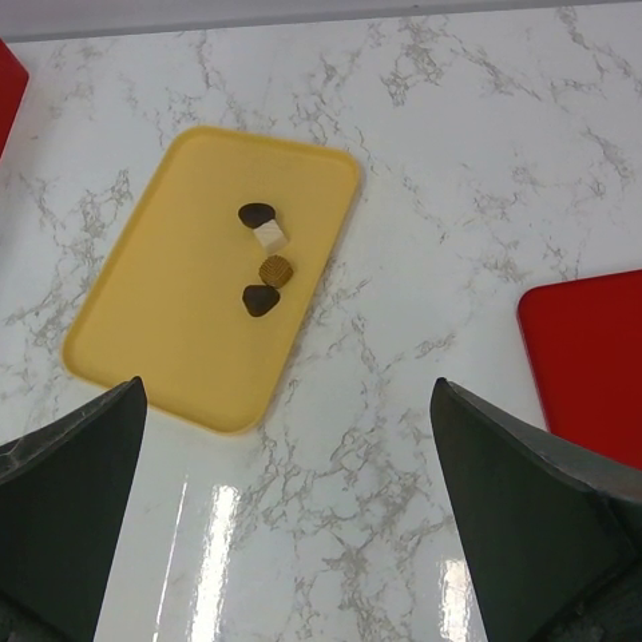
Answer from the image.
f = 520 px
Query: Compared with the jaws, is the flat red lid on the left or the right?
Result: right
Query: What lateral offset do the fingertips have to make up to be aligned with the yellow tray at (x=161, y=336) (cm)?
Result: left: 12.2cm
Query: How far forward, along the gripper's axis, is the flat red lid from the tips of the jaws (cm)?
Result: 15.8cm
